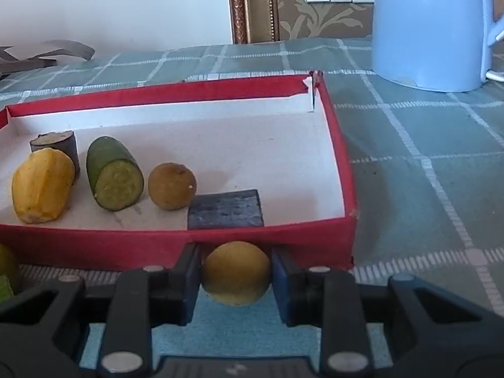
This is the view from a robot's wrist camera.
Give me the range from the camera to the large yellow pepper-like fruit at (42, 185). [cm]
approximately 22.7 centimetres
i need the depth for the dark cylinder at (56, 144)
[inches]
approximately 10.2 inches
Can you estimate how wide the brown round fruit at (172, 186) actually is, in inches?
approximately 1.2 inches
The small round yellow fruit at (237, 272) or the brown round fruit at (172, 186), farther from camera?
the brown round fruit
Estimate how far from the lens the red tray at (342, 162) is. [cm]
approximately 20.9 centimetres
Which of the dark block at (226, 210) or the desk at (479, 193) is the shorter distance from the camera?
the dark block
